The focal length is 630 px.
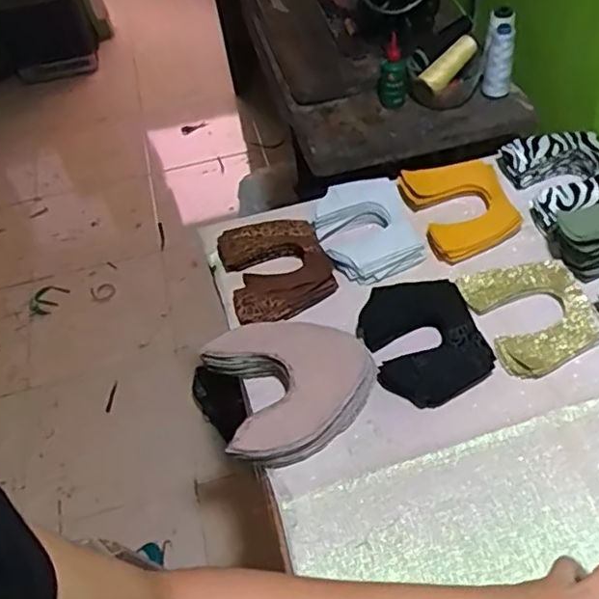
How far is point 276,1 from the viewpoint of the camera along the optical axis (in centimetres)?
139.3

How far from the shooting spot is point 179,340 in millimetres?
1861

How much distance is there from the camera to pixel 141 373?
171.1 centimetres

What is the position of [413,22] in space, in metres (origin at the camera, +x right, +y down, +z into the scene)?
(0.204, -0.493, 1.128)

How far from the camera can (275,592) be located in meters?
0.382

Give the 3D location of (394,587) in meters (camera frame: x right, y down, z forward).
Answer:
(0.061, 0.183, 0.390)

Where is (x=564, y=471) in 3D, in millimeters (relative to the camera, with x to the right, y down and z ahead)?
(270, 175, 624)

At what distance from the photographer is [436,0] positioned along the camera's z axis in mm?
1110

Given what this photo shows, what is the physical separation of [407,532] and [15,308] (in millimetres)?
1692

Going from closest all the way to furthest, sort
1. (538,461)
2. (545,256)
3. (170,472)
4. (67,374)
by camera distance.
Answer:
(538,461) < (545,256) < (170,472) < (67,374)

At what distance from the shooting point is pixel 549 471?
626 millimetres

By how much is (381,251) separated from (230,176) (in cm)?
157.4

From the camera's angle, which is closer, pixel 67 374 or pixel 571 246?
pixel 571 246

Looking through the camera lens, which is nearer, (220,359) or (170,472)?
(220,359)

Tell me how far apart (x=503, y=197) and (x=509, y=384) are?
0.935 ft

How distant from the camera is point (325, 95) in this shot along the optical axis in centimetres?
116.0

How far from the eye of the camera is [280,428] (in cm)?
64.5

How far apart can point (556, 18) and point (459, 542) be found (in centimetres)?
90.0

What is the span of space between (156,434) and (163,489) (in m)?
0.145

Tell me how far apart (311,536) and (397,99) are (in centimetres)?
77.0

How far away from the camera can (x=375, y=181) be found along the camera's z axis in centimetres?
90.7

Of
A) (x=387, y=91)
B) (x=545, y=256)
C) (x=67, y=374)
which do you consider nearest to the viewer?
(x=545, y=256)

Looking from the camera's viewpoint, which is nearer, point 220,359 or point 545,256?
point 220,359
